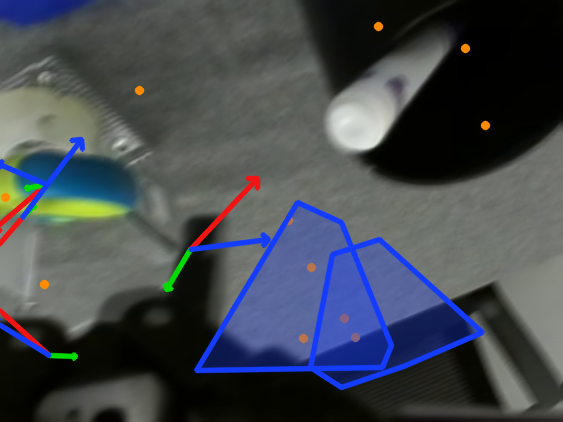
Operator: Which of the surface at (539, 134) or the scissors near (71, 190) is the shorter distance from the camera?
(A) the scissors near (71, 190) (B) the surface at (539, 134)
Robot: A
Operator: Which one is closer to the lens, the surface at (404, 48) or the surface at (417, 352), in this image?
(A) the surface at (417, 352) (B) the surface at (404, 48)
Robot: B
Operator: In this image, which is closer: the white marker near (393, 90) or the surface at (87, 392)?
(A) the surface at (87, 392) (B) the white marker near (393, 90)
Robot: A
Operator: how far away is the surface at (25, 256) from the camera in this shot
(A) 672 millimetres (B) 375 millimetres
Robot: B
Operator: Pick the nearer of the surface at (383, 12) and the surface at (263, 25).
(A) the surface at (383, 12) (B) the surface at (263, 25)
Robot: A
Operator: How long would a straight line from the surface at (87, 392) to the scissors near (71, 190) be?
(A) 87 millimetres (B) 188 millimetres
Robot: A
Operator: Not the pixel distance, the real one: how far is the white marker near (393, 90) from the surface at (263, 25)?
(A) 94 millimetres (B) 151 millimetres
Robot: B
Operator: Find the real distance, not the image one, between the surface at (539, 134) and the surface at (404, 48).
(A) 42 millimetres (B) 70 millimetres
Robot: B
